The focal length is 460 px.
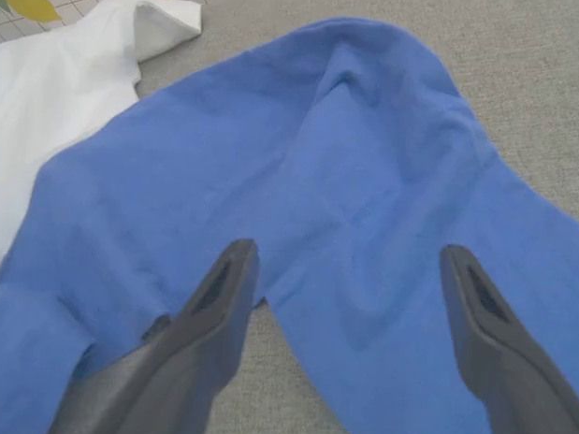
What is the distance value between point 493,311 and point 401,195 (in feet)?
0.292

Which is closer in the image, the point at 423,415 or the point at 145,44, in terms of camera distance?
the point at 423,415

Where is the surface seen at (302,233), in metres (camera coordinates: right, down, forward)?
(0.005, 0.006, 0.153)

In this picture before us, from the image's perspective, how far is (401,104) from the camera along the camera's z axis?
0.172m

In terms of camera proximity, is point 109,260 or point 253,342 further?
point 109,260

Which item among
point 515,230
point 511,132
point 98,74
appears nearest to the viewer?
point 515,230

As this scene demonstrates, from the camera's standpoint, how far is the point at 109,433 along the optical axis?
0.063 m

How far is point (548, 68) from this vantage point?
0.667ft

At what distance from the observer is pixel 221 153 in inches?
8.95

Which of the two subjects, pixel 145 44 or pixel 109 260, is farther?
pixel 145 44

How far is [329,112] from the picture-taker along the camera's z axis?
17.8 centimetres

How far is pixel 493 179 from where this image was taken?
0.562ft

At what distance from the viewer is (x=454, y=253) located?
9.7 centimetres

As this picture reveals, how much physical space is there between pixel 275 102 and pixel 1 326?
148 mm

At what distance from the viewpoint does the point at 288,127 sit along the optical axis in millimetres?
221

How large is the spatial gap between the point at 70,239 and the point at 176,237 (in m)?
0.045

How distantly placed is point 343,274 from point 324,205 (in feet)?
0.080

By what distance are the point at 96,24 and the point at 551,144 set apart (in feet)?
0.903

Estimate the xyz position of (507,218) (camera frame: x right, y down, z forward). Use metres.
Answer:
(0.081, 0.001, 0.165)

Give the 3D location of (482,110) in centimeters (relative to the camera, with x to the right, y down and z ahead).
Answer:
(8.7, -4.8, 20.1)

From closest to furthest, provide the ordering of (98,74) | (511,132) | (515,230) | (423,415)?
(423,415), (515,230), (511,132), (98,74)

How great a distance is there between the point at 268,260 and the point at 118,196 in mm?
97

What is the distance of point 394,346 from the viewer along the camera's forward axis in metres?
0.153
